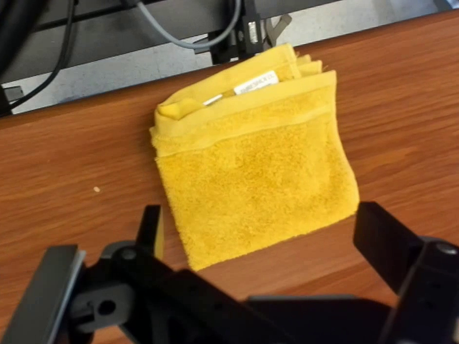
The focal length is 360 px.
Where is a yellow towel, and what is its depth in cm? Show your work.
Location: (259, 180)
Endpoints: (162, 183), (337, 125)
Apparent span = √((337 - 162)² + (183 - 125)²) = 184 px
Physical span ≈ 18.3 cm
Distance = focal length · physical span / apparent span = 360 · 18.3 / 184 = 35.8 cm
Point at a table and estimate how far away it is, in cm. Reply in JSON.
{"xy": [14, 204], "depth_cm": 31.8}
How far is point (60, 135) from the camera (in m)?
0.309
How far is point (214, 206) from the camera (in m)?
0.340
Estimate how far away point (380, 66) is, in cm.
35.6
